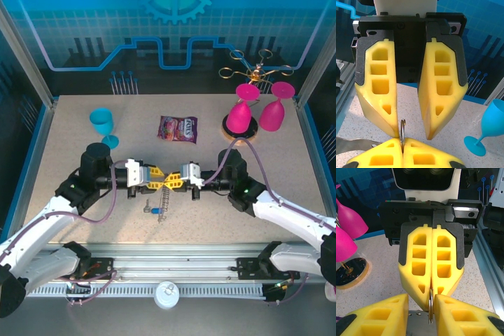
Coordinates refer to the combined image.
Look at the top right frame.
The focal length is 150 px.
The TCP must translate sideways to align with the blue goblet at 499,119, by 25 cm right.
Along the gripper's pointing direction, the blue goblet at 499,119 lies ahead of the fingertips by 23 cm.
